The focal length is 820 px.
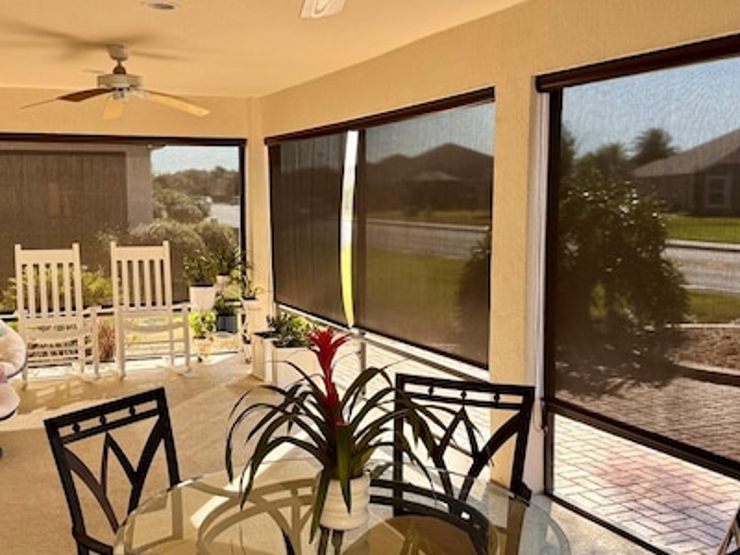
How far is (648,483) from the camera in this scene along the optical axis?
3801 millimetres

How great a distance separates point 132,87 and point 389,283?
6.61ft

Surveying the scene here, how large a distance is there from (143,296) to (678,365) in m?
4.79

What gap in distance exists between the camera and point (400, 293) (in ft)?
17.2

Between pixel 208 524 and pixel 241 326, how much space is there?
5.00m

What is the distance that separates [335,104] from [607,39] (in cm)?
266

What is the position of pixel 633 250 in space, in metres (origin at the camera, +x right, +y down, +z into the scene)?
(1.07, -0.11, 3.46)

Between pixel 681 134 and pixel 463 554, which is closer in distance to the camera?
pixel 463 554

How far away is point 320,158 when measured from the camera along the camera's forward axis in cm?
623

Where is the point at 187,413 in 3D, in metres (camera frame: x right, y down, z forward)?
(-1.29, 0.96, 5.72)

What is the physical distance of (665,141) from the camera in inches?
129

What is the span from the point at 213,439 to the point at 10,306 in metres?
2.71

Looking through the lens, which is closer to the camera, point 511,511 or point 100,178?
point 511,511

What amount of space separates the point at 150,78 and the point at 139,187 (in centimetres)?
148

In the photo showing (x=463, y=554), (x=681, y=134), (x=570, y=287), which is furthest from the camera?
(x=570, y=287)

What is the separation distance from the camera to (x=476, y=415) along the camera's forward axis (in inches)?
189

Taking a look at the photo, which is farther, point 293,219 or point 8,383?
point 293,219

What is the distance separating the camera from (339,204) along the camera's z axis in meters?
5.98

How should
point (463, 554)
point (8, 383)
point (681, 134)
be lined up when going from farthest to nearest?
point (8, 383), point (681, 134), point (463, 554)

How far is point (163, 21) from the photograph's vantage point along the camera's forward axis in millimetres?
3997

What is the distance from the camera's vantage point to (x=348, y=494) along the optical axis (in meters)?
2.16

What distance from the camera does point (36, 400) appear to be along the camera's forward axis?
19.7 ft

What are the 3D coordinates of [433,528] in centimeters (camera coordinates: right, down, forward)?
(19, 74, 245)
